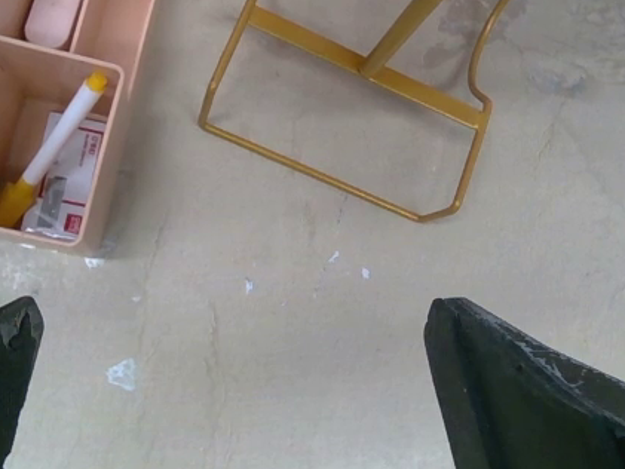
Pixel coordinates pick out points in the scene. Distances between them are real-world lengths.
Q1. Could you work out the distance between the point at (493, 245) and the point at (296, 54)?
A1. ~0.173 m.

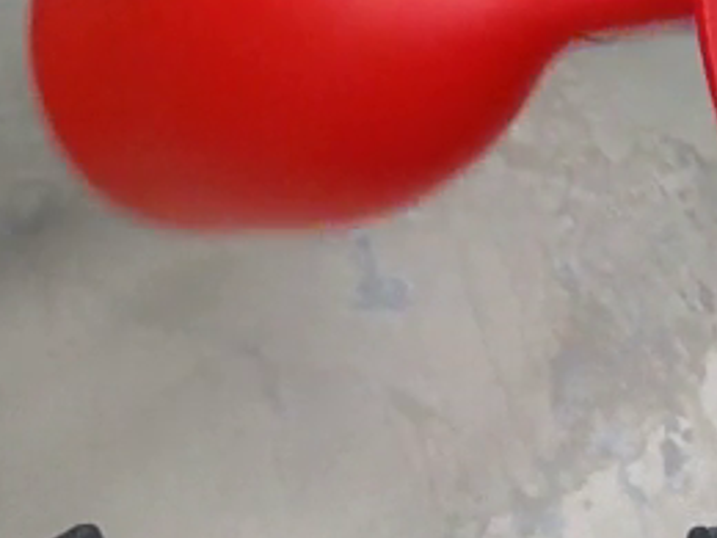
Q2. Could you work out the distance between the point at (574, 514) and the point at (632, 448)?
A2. ~0.057 m.

